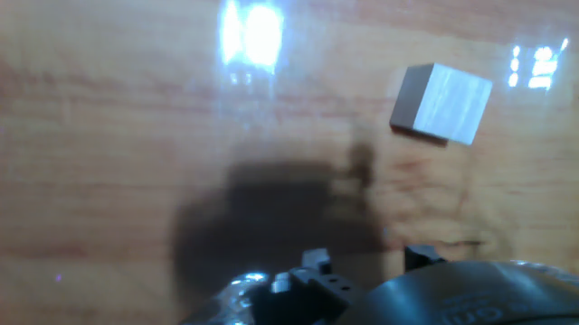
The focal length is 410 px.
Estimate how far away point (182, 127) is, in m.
0.401
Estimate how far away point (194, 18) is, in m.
0.386
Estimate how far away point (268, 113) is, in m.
0.408
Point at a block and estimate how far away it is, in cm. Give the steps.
Pixel: (443, 96)
Opposite edges: (401, 90), (481, 115)
Size in the image = sqrt((481 - 401)**2 + (115 - 90)**2) = 84 px
Physical size ~ 7.8 cm
Distance from the camera = focal length * physical size / size in the image = 410 * 7.8 / 84 = 38.1 cm
